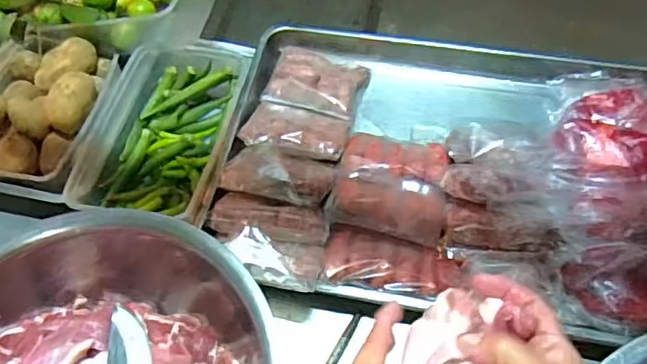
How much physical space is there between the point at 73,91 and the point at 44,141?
77 mm

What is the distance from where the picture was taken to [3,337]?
631 millimetres

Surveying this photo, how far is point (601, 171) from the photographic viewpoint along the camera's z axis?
67.9cm

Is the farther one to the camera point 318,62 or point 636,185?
point 318,62

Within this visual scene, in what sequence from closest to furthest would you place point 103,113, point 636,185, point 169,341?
point 169,341, point 636,185, point 103,113

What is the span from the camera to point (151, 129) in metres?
0.770

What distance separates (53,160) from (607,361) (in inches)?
25.66

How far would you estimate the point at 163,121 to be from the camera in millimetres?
772

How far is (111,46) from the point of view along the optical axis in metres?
0.802

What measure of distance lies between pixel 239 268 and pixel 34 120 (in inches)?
14.33

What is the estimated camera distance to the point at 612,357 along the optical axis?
1.638 feet

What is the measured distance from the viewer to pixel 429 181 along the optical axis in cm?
68.5

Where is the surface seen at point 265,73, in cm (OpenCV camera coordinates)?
(-8.2, -15.5, 81.0)

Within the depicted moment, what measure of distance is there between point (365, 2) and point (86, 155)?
1.335 meters

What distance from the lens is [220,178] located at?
2.296 ft

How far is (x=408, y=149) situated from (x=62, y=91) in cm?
43.0

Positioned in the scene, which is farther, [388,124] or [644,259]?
[388,124]

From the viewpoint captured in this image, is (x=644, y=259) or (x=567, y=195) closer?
(x=644, y=259)

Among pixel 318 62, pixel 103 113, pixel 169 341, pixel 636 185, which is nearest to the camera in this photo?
pixel 169 341

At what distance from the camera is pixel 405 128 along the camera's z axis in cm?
77.5

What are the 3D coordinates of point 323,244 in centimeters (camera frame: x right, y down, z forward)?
(0.0, 6.9, 65.1)

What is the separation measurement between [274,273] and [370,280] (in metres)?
0.107

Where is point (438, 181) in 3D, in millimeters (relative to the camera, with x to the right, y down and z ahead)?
(138, -1, 682)
